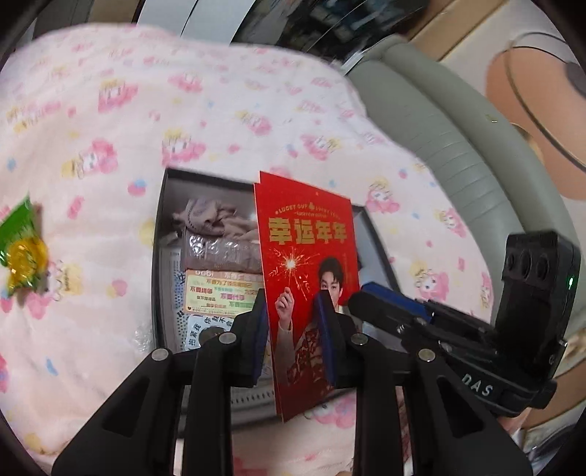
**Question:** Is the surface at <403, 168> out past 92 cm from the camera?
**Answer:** no

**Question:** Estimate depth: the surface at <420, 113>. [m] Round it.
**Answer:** roughly 0.68 m

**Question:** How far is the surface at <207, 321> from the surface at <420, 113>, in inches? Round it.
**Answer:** roughly 38 in

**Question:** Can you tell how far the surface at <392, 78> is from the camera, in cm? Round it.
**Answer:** roughly 78 cm

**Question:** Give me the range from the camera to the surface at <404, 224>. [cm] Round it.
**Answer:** roughly 42 cm

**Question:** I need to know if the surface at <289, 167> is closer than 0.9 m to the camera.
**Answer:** yes

